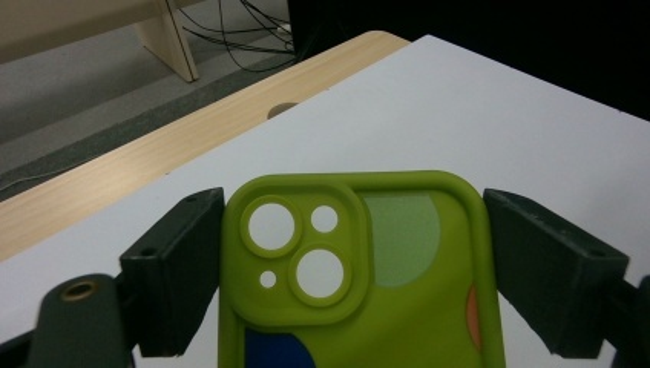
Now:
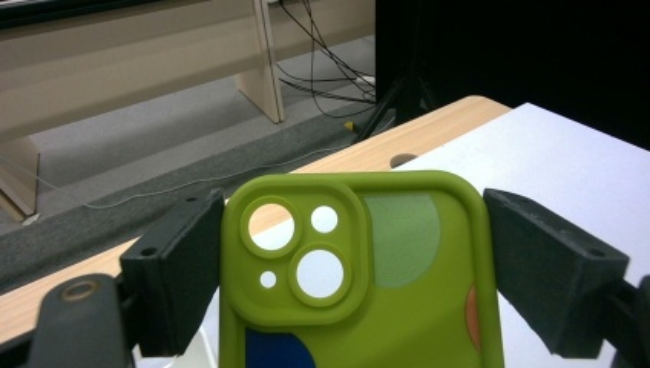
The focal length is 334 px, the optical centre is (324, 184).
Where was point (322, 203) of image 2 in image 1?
moved
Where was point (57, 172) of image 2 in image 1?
out of view
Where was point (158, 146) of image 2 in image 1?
[47, 118]
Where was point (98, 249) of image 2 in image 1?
out of view
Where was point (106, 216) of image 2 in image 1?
out of view
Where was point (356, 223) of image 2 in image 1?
moved
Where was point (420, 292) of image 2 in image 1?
moved
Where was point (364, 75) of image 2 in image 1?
[281, 23]
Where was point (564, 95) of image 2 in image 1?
[479, 32]
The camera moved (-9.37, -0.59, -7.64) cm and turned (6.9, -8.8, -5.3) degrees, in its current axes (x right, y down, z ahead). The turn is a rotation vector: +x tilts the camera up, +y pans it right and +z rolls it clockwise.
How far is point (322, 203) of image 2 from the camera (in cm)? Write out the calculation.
In image 1: it moved, so can't triangulate
Estimated depth: about 8.7 cm
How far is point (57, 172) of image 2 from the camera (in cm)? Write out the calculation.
In image 1: out of view, so can't triangulate
Estimated depth: about 163.1 cm
